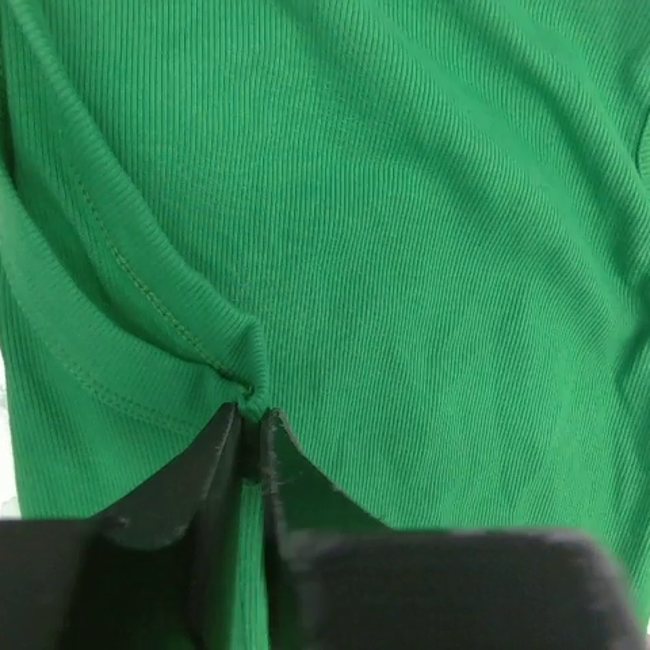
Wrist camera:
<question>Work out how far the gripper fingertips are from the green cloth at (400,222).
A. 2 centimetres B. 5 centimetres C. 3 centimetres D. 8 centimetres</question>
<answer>D. 8 centimetres</answer>
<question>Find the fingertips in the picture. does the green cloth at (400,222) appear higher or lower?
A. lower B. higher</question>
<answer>B. higher</answer>
